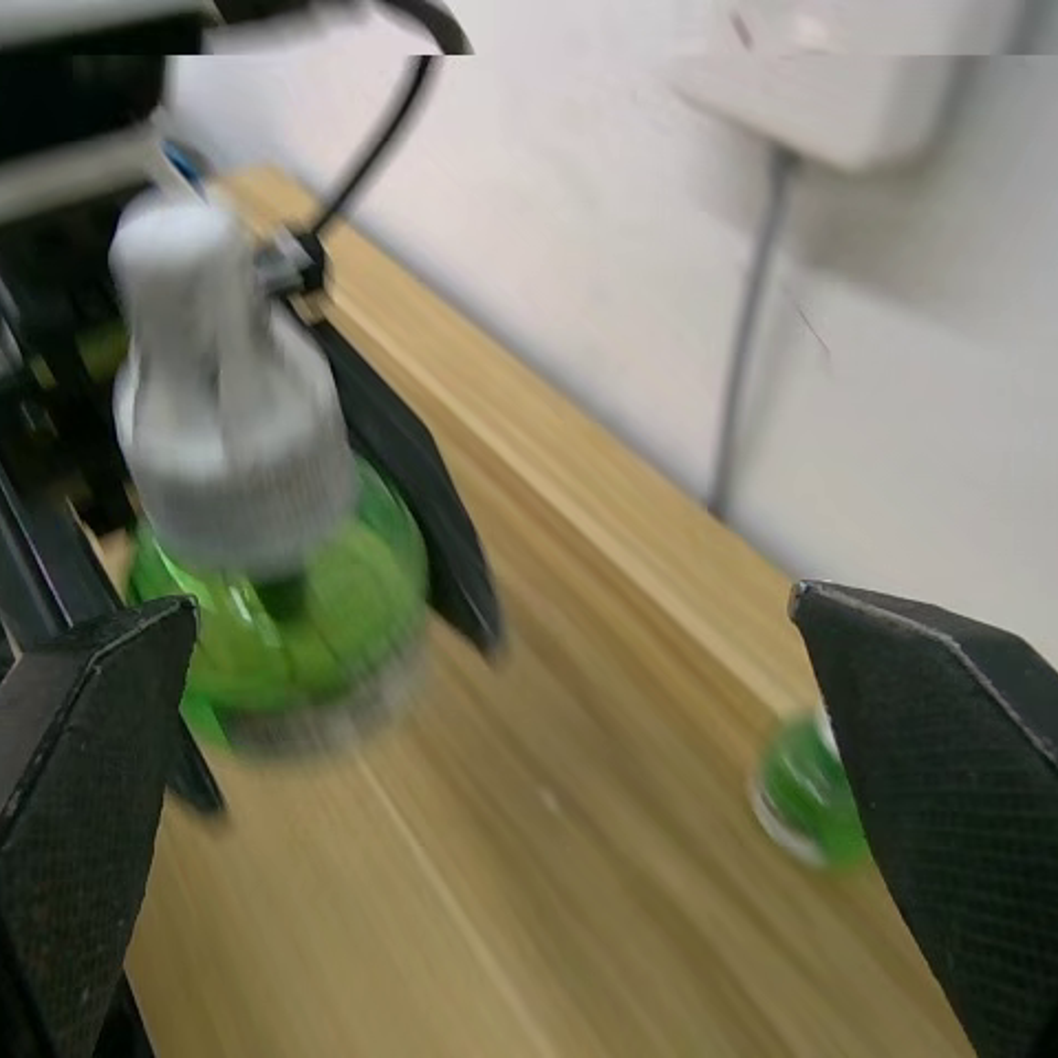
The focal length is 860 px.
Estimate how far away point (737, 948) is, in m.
0.25
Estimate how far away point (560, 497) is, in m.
0.39
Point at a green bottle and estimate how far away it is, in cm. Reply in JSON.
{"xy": [805, 805], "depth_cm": 26.9}
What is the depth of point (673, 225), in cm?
38.5
